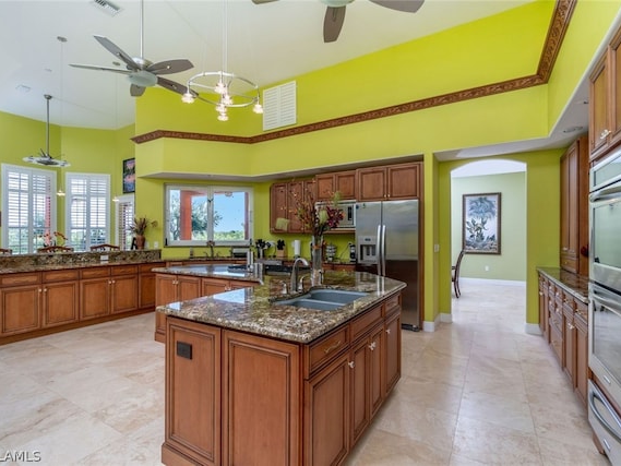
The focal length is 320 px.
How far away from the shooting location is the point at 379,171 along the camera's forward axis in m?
4.91

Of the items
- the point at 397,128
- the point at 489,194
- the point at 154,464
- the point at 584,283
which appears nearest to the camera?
the point at 154,464

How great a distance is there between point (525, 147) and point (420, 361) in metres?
3.12

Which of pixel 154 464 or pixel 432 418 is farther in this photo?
pixel 432 418

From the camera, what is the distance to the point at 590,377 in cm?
211

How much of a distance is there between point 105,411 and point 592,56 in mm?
4361

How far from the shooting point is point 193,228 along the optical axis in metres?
6.50

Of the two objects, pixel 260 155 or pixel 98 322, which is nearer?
pixel 98 322

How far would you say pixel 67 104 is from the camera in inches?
269

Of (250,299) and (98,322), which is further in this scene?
(98,322)

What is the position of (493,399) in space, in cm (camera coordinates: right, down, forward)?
(154, 141, 268)

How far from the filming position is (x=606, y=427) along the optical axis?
1794 mm

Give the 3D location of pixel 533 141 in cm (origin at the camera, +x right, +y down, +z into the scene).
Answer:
(273, -113, 390)

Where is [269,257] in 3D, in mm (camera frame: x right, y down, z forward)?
(-845, 489, 6504)

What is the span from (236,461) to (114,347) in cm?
312

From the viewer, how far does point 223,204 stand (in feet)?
22.1

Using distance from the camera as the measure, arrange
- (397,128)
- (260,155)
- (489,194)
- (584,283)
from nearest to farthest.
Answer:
1. (584,283)
2. (397,128)
3. (260,155)
4. (489,194)

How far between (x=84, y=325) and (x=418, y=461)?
16.4 feet

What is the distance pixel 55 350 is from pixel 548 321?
584cm

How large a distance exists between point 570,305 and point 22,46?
7.67m

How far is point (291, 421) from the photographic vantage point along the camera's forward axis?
1.45m

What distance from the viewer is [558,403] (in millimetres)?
2617

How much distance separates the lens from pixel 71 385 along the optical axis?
294 centimetres
